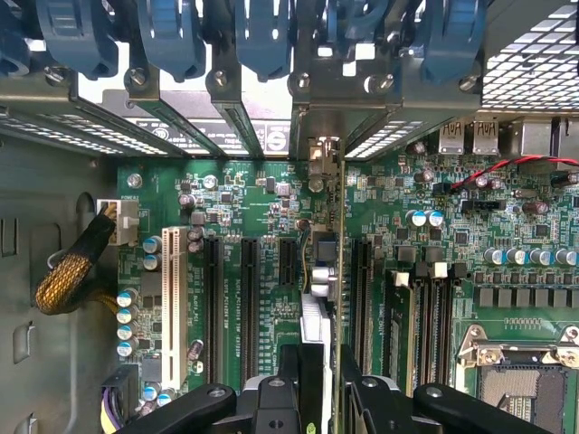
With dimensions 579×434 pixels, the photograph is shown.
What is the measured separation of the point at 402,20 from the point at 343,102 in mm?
23

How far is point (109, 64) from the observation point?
81 millimetres

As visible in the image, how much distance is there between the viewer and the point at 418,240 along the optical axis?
0.656ft

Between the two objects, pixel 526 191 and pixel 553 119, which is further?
pixel 526 191

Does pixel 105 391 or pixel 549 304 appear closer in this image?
pixel 105 391

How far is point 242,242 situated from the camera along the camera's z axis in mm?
194

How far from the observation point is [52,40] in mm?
74

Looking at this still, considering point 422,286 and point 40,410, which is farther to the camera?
point 422,286

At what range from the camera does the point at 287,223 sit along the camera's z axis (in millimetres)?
198

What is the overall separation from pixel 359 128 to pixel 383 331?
13.1cm

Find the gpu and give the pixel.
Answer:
(317,307)

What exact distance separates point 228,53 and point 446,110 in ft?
0.187

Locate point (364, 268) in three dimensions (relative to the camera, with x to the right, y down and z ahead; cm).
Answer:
(4.1, 2.6, 19.6)

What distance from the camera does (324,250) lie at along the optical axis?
149 millimetres

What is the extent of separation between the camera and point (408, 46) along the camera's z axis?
0.281 feet

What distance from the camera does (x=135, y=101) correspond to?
9.0cm

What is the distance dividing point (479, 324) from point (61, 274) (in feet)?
0.687

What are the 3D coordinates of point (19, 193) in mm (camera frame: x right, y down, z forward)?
(-103, -10, 135)
